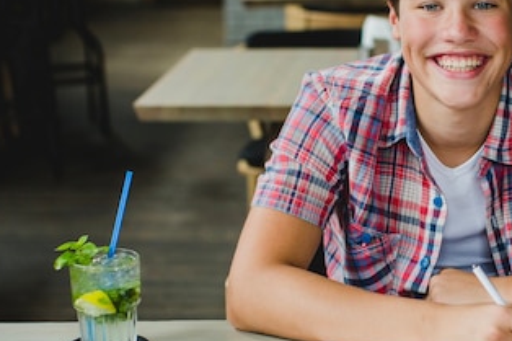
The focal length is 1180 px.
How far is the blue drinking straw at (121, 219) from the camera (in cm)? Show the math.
Endpoints: (130, 170), (110, 258)
Real span ≈ 11.3 cm
Span in pixels = √((130 − 110)² + (258 − 170)²) = 90 px
Depth = focal length × real span ÷ span in pixels = 1180 × 11.3 ÷ 90 = 148.2 cm
